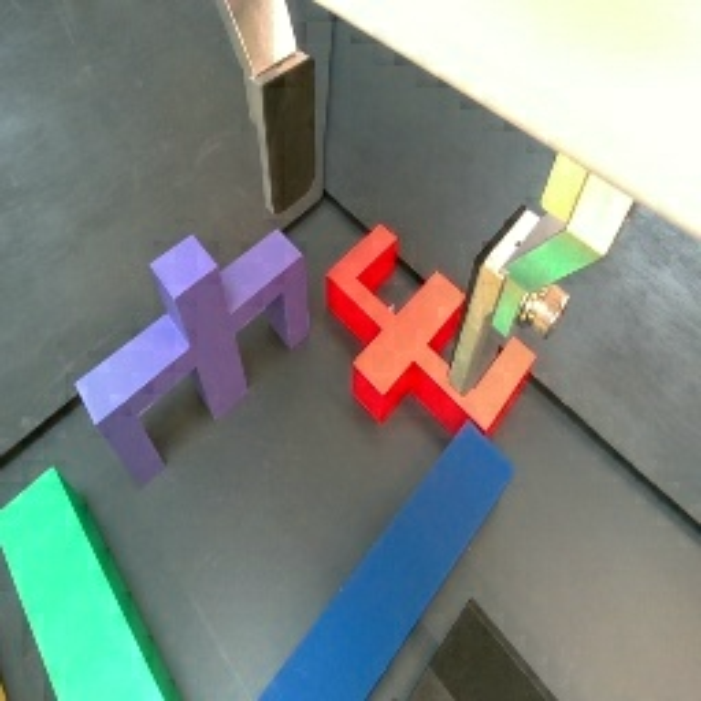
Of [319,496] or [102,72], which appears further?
[102,72]

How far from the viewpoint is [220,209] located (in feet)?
1.237

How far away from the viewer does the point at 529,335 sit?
0.334 meters

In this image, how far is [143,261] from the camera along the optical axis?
345 millimetres

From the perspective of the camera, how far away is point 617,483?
11.81 inches

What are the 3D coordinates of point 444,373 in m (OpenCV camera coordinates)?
(0.073, 0.011, 0.306)

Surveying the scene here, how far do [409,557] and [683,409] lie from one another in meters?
0.201

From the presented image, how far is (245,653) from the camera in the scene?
252 mm

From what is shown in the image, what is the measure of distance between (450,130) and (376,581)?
0.916 ft

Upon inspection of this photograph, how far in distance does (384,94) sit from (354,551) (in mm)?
302

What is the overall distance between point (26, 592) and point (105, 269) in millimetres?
177

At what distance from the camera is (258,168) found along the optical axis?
1.294 ft

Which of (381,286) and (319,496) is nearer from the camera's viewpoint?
(319,496)

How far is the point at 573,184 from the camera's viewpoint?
100 millimetres

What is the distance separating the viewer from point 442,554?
241mm

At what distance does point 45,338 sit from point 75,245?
56 millimetres

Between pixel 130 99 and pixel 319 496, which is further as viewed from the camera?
pixel 130 99

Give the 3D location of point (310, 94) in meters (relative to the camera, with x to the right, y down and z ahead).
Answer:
(-0.010, -0.063, 0.138)

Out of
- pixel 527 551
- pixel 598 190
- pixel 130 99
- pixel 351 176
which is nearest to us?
pixel 598 190

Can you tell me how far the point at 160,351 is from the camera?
26.9 centimetres

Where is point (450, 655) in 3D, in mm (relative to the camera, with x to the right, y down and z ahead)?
(60, 125, 235)

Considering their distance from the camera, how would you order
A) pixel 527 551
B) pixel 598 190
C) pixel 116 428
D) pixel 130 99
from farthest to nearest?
pixel 130 99, pixel 527 551, pixel 116 428, pixel 598 190

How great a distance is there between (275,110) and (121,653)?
21.3 centimetres
